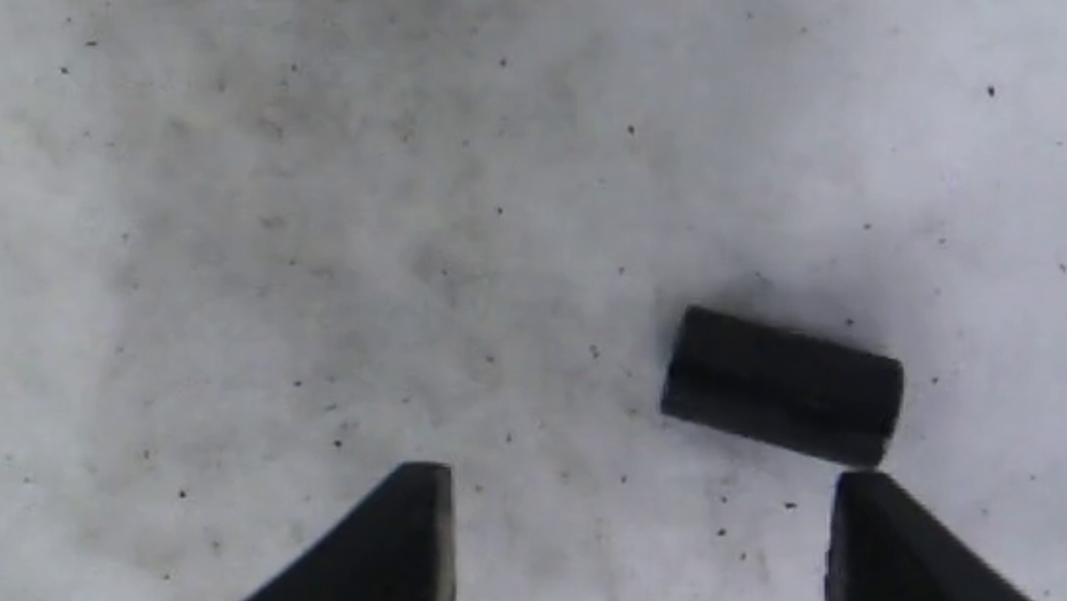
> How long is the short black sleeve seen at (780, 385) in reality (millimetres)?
34 millimetres
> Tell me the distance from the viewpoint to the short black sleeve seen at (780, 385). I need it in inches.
5.7 inches
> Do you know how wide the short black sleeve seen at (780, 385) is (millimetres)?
17 millimetres
